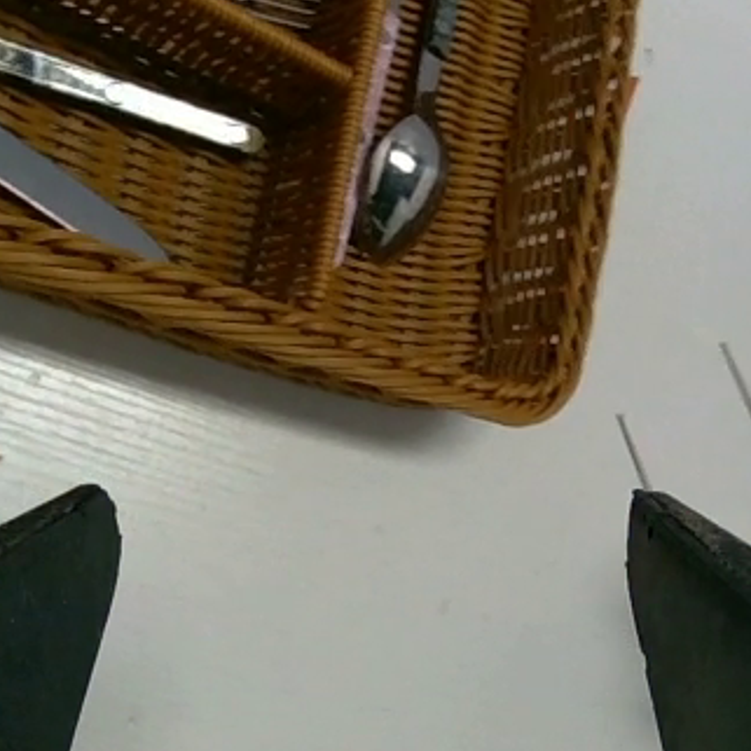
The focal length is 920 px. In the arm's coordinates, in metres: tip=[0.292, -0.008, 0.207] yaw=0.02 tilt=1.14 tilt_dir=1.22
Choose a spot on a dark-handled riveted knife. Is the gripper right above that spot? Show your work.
Dark-handled riveted knife: pixel (31, 176)
Spot straight below the gripper: (25, 515)
Gap right in the picture ~ -0.009 m
Gap up in the picture ~ 0.110 m
Picture right, in the arm's axes = (cos(yaw), sin(yaw)) = (cos(0.02), sin(0.02)) = (1.000, 0.020)
Picture up, in the arm's axes = (-sin(yaw), cos(yaw)) = (-0.020, 1.000)
Move = gap right * picture right + gap up * picture up = -0.009 * (1.000, 0.020) + 0.110 * (-0.020, 1.000) = (-0.011, 0.110) m
New position = tip + move = (0.292, -0.008) + (-0.011, 0.110) = (0.281, 0.102) m
Length of the move = sqrt((-0.011)**2 + 0.110**2) = 0.111 m
Lined up (within 0.02 m)? 0.111 >= 0.02, so no
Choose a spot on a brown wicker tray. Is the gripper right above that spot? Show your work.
Brown wicker tray: pixel (473, 326)
Spot straight below the gripper: (25, 515)
Gap right in the picture ~ 0.183 m
Gap up in the picture ~ 0.085 m
Picture right, in the arm's axes = (cos(yaw), sin(yaw)) = (cos(0.02), sin(0.02)) = (1.000, 0.020)
Picture up, in the arm's axes = (-sin(yaw), cos(yaw)) = (-0.020, 1.000)
Move = gap right * picture right + gap up * picture up = 0.183 * (1.000, 0.020) + 0.085 * (-0.020, 1.000) = (0.181, 0.089) m
New position = tip + move = (0.292, -0.008) + (0.181, 0.089) = (0.473, 0.081) m
Length of the move = sqrt(0.181**2 + 0.089**2) = 0.202 m
Lined up (within 0.02 m)? 0.202 >= 0.02, so no
